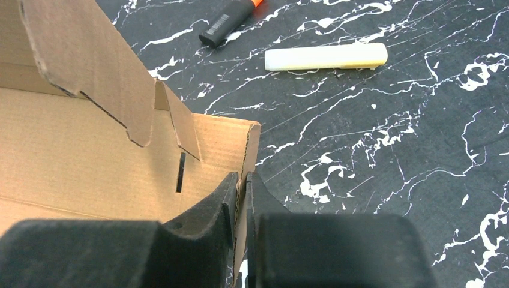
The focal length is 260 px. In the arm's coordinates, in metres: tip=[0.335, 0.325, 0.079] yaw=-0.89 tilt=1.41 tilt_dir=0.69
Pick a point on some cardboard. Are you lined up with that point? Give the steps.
Cardboard: pixel (80, 174)
Going straight down, the gripper lands at: (246, 209)
Error right in the picture ≈ -0.117 m
Error up in the picture ≈ 0.016 m
Picture right, in the arm's axes = (cos(yaw), sin(yaw)) = (cos(-0.89), sin(-0.89)) = (0.629, -0.777)
Picture up, in the arm's axes = (-sin(yaw), cos(yaw)) = (0.777, 0.629)
Move = error right × picture right + error up × picture up = -0.117 × (0.629, -0.777) + 0.016 × (0.777, 0.629) = (-0.061, 0.101) m
Goal = tip + move = (0.335, 0.325) + (-0.061, 0.101) = (0.274, 0.426) m
Distance to move = √((-0.061)² + 0.101²) = 0.118 m
Lined up (within 0.02 m)? 0.118 ≥ 0.02, so no
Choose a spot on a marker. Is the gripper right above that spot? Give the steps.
Marker: pixel (216, 29)
Going straight down, the gripper lands at: (246, 209)
Error right in the picture ≈ -0.033 m
Error up in the picture ≈ 0.188 m
Picture right, in the arm's axes = (cos(yaw), sin(yaw)) = (cos(-0.89), sin(-0.89)) = (0.629, -0.777)
Picture up, in the arm's axes = (-sin(yaw), cos(yaw)) = (0.777, 0.629)
Move = error right × picture right + error up × picture up = -0.033 × (0.629, -0.777) + 0.188 × (0.777, 0.629) = (0.125, 0.144) m
Goal = tip + move = (0.335, 0.325) + (0.125, 0.144) = (0.460, 0.469) m
Distance to move = √(0.125² + 0.144²) = 0.191 m
Lined up (within 0.02 m)? 0.191 ≥ 0.02, so no
